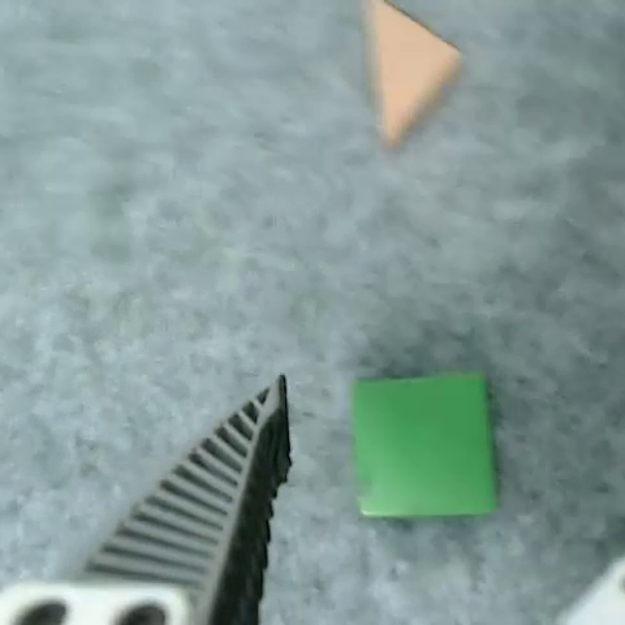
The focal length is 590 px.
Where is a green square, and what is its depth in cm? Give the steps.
Position in the image: (423, 443)
Edge pixels: (353, 448), (495, 443)
Apparent size = √((495 − 353)² + (448 − 443)²) = 142 px
Actual size ≈ 3.6 cm
Depth = focal length × actual size ÷ apparent size = 590 × 3.6 ÷ 142 = 15.0 cm
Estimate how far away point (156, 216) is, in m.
0.18
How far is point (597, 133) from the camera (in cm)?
15.8
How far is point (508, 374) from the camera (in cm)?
15.6
